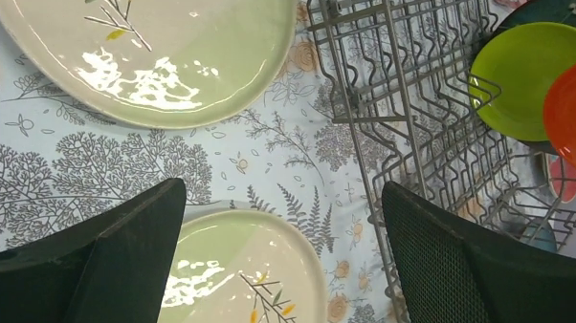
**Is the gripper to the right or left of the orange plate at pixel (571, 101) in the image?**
left

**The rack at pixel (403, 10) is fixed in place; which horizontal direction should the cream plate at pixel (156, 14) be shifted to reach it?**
right

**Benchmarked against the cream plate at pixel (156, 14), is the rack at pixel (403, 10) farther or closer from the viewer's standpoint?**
farther

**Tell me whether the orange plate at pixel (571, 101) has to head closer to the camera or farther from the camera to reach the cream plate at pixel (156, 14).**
closer

